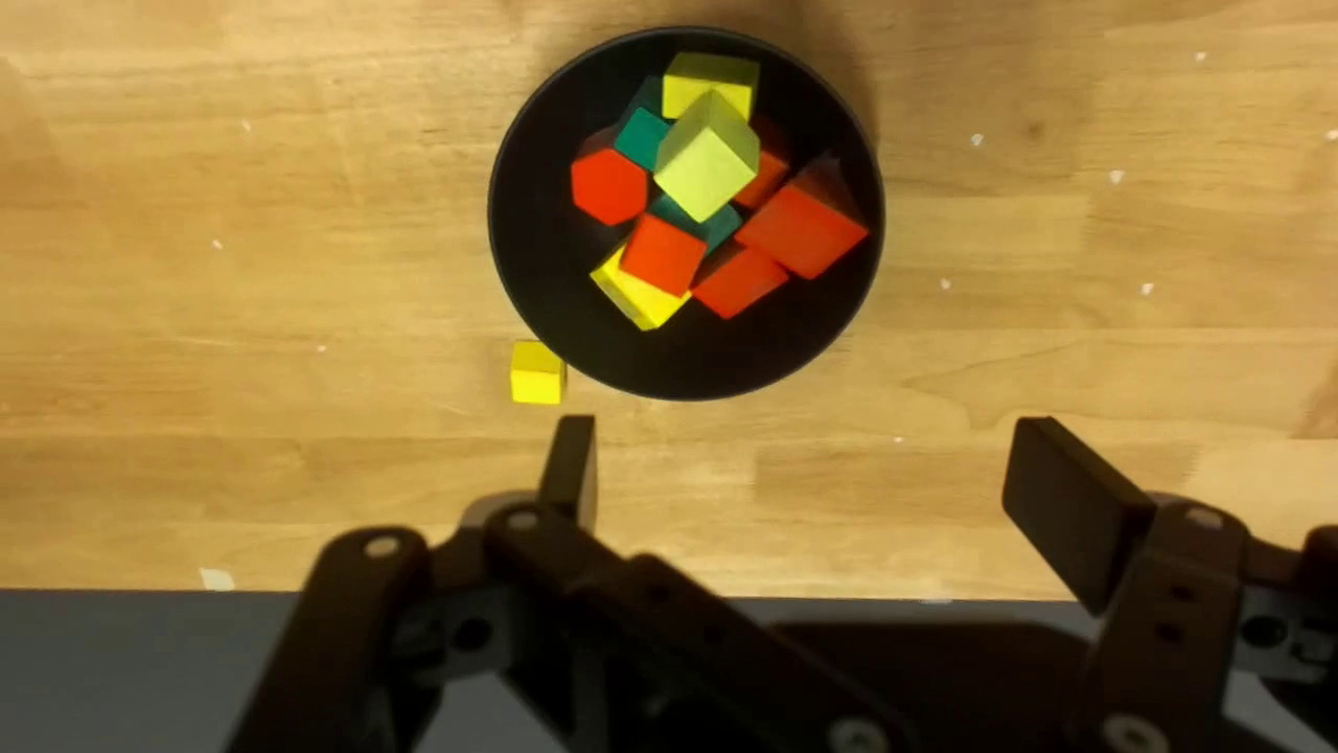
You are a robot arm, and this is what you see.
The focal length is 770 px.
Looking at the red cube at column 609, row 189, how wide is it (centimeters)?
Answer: Best guess: 3.5 centimeters.
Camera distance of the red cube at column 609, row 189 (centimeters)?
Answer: It's 35.6 centimeters away.
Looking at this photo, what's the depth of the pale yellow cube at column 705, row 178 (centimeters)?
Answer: Its depth is about 31.0 centimeters.
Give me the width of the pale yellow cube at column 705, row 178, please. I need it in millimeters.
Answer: About 44 millimeters, judging by the image.
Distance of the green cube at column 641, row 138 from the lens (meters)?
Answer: 0.336 meters from the camera.
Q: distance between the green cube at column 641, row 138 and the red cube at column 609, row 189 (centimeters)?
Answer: Straight line: 3.1 centimeters.
